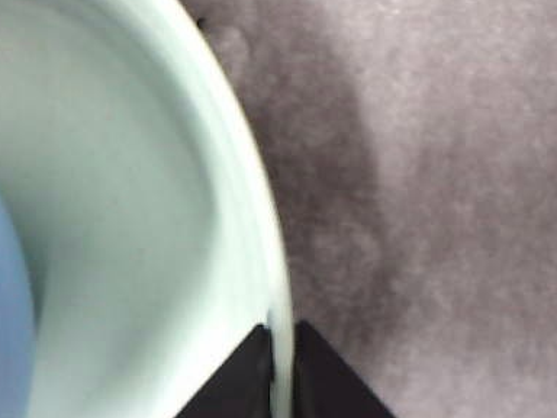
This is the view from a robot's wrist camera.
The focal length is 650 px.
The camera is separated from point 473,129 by 12.8 cm.
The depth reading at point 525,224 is 12.5 cm.
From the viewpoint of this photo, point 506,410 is 12.7 cm away.
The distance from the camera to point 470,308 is 12.8 cm.
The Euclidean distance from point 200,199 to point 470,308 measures 6.0 cm.
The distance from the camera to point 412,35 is 13.1 cm.
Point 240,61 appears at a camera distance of 14.3 cm.
